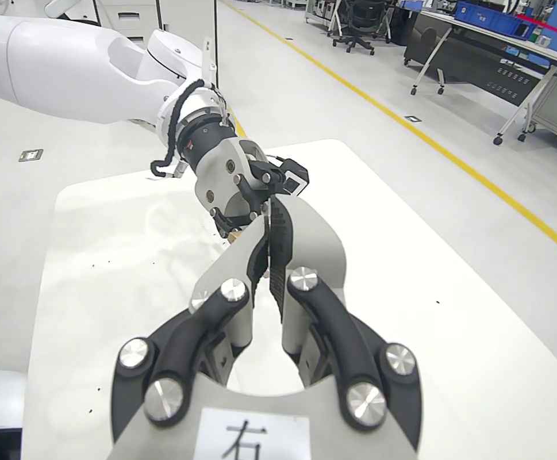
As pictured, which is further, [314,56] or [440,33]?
[314,56]

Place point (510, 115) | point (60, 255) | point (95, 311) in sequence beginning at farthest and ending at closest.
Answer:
1. point (510, 115)
2. point (60, 255)
3. point (95, 311)

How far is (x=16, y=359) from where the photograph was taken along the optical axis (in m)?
0.850

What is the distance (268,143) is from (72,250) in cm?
182.2

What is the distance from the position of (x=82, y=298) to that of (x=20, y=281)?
3.688ft

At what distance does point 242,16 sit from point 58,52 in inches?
238.79

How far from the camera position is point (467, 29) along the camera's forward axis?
2.301 m

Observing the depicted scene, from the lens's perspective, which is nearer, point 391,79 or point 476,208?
point 476,208

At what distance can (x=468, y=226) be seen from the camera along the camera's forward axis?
5.141ft

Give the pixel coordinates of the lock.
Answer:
(233,235)

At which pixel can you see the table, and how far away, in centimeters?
(370, 247), 43.9 centimeters

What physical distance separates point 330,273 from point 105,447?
0.305 meters

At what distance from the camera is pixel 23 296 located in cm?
100.7

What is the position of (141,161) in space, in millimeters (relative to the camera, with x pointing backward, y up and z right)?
(-1685, 447, -888)

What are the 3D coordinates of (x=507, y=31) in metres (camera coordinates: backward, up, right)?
(-2.131, 1.602, 1.875)

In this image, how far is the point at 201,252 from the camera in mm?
406

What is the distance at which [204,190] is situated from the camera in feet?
0.841

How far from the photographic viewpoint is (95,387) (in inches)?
10.82

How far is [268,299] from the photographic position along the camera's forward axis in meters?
0.364
